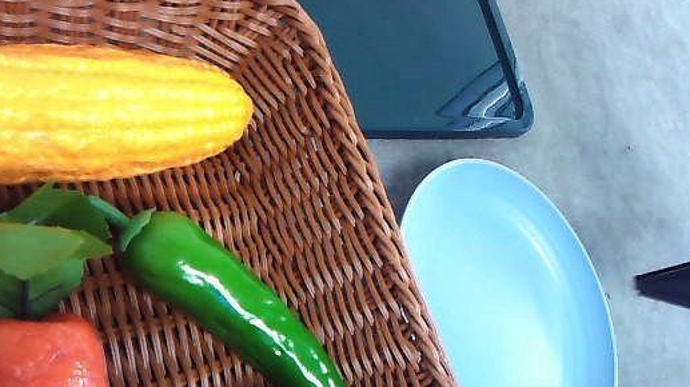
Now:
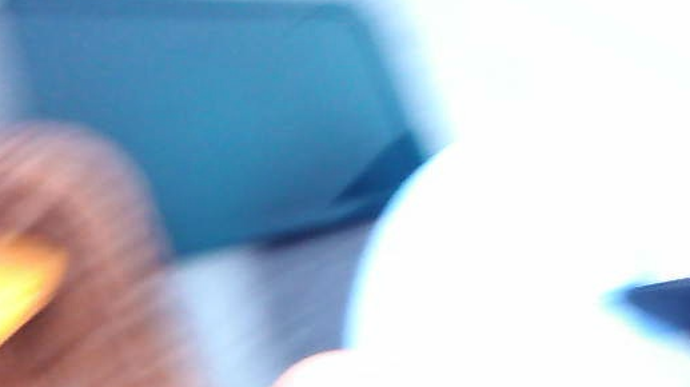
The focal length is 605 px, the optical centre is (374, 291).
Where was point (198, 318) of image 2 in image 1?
hidden
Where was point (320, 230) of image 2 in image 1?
[429, 142]
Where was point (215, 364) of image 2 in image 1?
hidden
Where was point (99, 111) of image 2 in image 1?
out of view
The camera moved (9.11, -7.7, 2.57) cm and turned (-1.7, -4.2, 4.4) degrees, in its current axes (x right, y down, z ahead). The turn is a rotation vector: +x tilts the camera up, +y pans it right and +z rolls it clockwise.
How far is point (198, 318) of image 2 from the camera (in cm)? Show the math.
Same point in image 1: hidden, so can't triangulate
Depth ≈ 31.4 cm
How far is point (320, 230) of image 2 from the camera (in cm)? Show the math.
Same point in image 1: (429, 142)
Lens distortion: small
With the camera's turn undone = (429, 142) rotated by (1.7, 4.2, -4.4) degrees = (462, 116)
Disparity in x = 462 - 320 = 142 px
Pixels from centre = 462 - 374 = 88 px
Depth = (focal length · move right - pixels from centre · move ahead) / disparity = (605 · 9.11 - 88 · 2.57) / 142 = (5511.55 - 226.16) / 142 = 5285.39 / 142 = 37.2 cm
